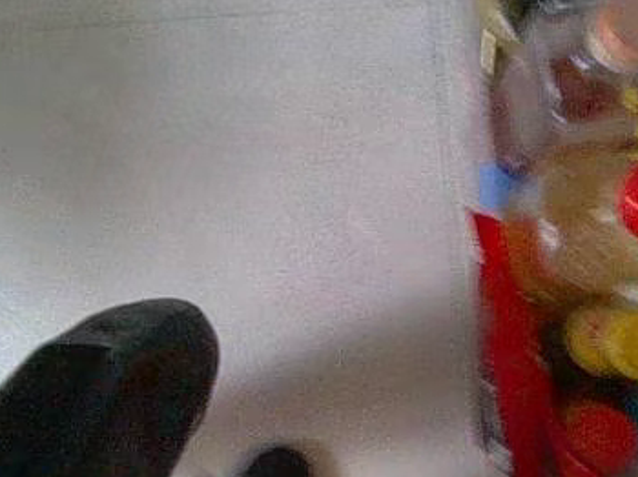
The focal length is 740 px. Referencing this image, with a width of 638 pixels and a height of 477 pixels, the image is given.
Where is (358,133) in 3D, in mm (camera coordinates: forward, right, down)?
(663, 36, -93)

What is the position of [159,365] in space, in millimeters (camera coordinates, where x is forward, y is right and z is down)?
(82, -17, 14)

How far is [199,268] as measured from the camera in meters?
0.67

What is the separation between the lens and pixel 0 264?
67.2cm

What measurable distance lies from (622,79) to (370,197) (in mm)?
329

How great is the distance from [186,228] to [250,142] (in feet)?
0.31

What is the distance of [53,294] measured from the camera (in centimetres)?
66.9

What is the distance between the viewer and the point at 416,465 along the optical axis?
645 mm

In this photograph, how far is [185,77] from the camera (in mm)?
673

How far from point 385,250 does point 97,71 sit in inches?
11.73

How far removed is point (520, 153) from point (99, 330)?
364 millimetres

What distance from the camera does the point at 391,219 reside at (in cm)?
65.7

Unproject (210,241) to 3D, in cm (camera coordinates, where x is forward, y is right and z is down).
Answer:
(66.7, -9.5, 0.3)

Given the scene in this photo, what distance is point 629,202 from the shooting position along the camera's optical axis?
321mm

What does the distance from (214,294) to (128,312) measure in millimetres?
577

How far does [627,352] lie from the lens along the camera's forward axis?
0.35 m

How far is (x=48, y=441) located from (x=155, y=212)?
619mm

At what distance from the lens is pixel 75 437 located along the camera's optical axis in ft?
0.22
